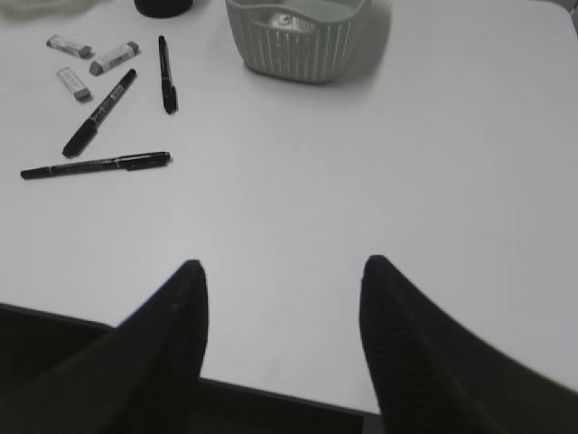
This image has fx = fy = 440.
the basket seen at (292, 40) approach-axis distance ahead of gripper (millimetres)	387
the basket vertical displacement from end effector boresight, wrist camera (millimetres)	33 up
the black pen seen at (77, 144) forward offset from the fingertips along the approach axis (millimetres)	330
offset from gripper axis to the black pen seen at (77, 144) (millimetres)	201 to the left and 59 down
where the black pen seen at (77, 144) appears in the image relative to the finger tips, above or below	above
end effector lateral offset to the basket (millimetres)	13 to the right
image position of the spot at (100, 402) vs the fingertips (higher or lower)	lower
